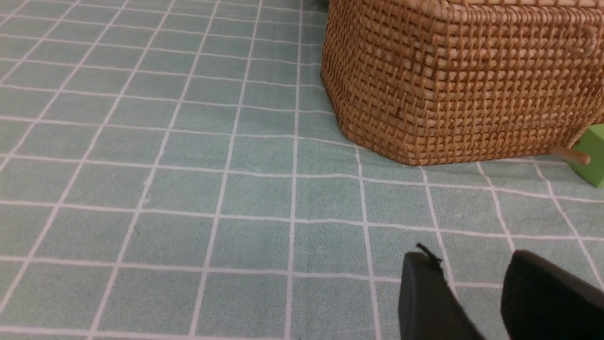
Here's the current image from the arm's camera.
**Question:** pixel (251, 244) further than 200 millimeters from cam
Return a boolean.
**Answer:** true

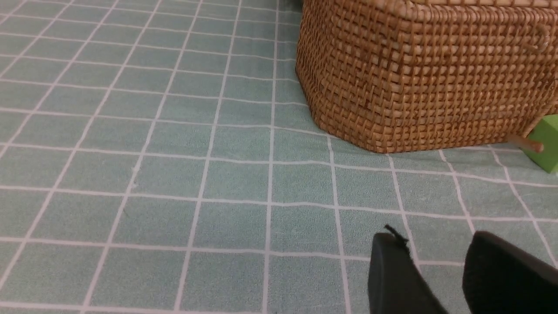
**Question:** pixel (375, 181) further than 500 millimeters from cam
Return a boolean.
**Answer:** false

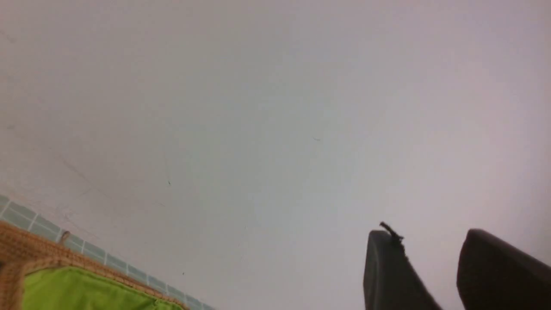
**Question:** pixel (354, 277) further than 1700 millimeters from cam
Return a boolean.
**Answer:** false

